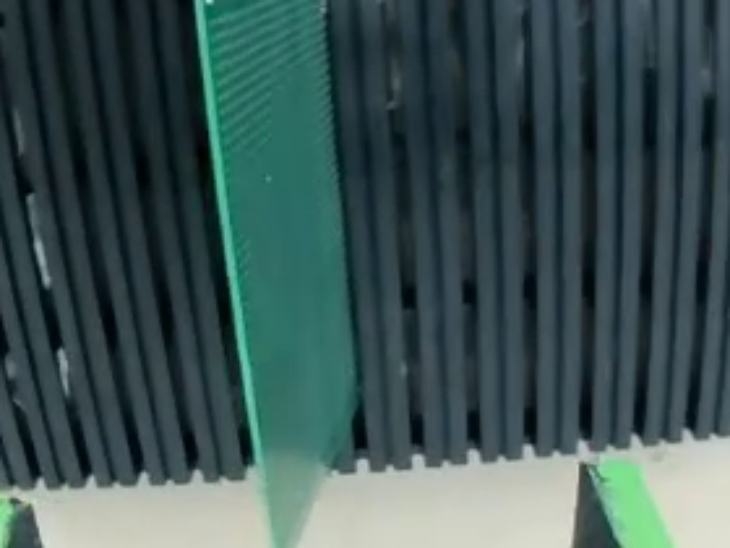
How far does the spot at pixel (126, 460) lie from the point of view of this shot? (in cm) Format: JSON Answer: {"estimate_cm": 26.5}
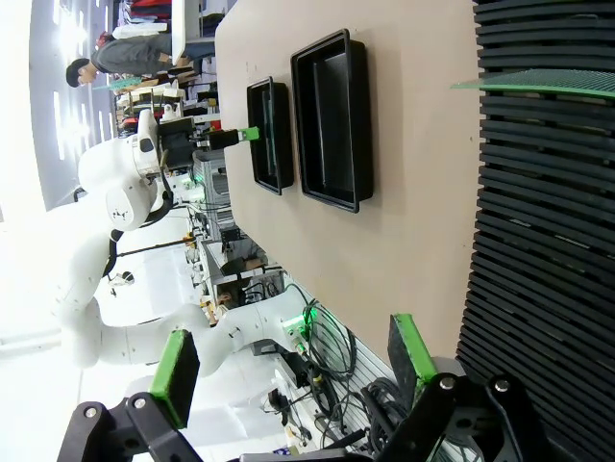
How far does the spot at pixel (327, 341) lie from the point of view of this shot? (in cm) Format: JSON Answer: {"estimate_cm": 93.6}
